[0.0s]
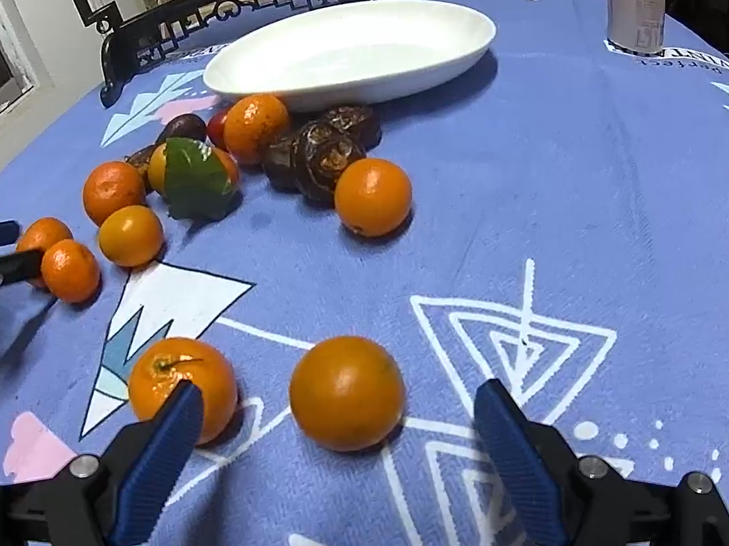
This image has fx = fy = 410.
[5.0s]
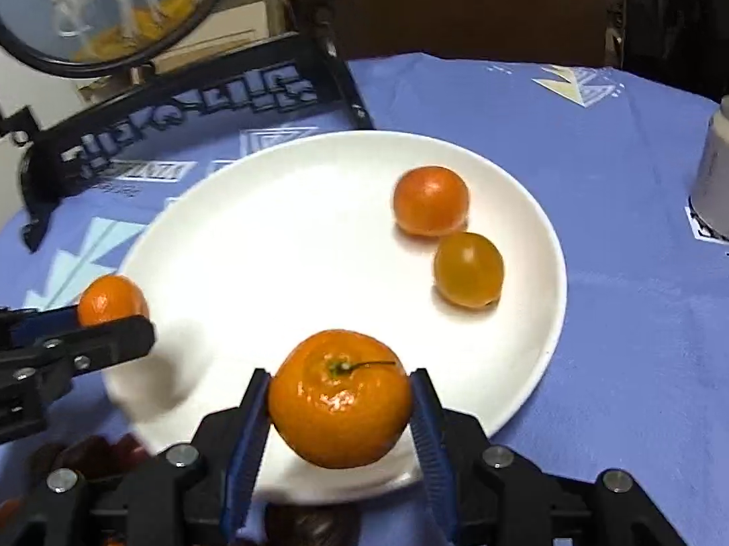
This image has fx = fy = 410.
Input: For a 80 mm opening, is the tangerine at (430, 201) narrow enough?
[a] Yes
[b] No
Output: a
